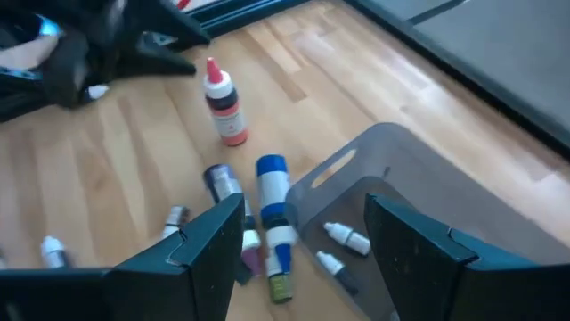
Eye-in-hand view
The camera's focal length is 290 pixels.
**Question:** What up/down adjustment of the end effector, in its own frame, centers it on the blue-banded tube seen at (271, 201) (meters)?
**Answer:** 0.083 meters down.

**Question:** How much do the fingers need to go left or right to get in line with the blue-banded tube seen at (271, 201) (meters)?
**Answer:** 0.023 meters left.

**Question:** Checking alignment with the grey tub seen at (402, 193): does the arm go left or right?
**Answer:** Right.

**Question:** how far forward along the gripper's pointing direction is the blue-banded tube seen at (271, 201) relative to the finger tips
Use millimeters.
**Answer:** 160 millimeters.

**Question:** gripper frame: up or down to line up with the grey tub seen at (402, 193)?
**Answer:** Down.

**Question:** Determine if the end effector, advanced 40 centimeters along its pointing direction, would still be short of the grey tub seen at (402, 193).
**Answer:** No.

